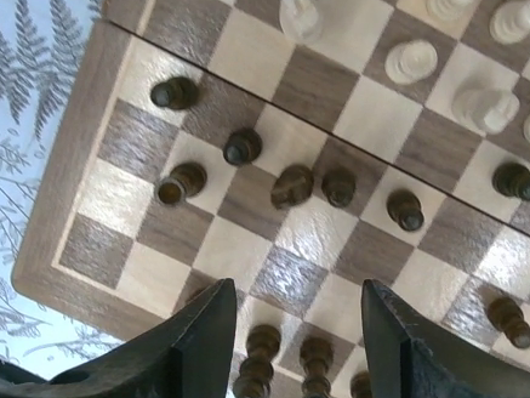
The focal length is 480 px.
Prompt: Would cropping away the left half of the photo leave the dark brown pawn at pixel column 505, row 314 in it?
Response: yes

Prompt: Would it be wrong to say the dark brown pawn is in the right half of the picture?
Response: no

